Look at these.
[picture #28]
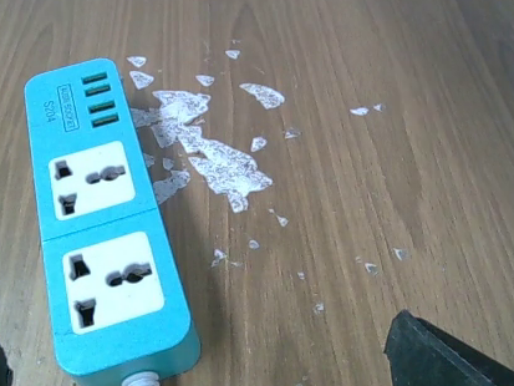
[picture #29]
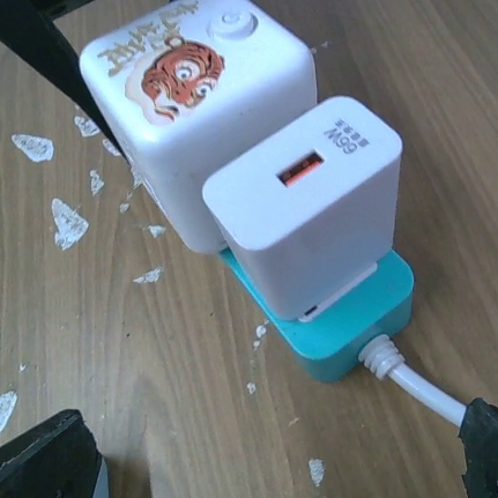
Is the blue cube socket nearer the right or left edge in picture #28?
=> Left.
